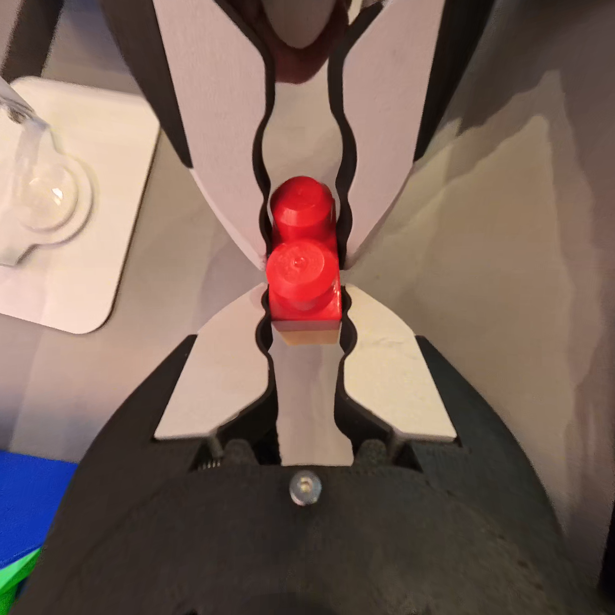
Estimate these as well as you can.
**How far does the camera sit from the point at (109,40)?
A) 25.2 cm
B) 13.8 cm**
A) 25.2 cm

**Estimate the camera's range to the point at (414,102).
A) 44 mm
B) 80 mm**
B) 80 mm

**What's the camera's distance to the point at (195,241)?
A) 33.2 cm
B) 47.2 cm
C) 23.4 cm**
C) 23.4 cm

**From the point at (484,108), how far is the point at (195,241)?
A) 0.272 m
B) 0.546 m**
A) 0.272 m

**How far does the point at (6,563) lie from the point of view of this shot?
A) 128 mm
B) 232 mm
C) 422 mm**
A) 128 mm

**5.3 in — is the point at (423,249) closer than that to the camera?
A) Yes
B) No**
B) No

